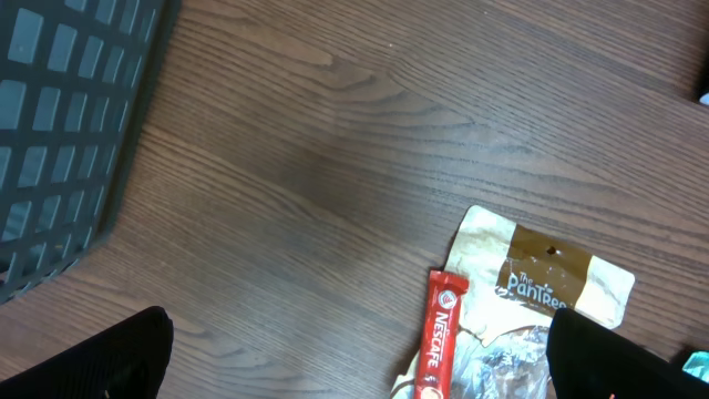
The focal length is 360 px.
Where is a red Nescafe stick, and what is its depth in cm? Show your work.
Position in the image: (447, 284)
Edges: (424, 334), (455, 338)
Size in the image = sqrt((455 - 424)^2 + (338 - 334)^2) = 31 px
True size: about 2.6 cm
Depth = focal length * true size / size in the image = 360 * 2.6 / 31 = 30.2 cm
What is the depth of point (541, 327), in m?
0.30
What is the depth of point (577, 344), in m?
0.08
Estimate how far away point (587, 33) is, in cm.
29.2
